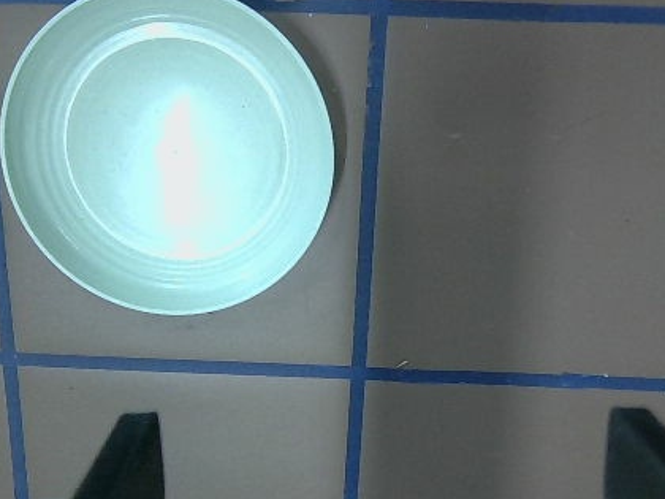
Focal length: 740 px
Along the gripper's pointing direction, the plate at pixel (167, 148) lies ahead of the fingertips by 30cm.
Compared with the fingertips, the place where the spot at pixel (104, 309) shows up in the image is higher.
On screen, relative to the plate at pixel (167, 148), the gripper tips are lower.
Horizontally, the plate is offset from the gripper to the left.
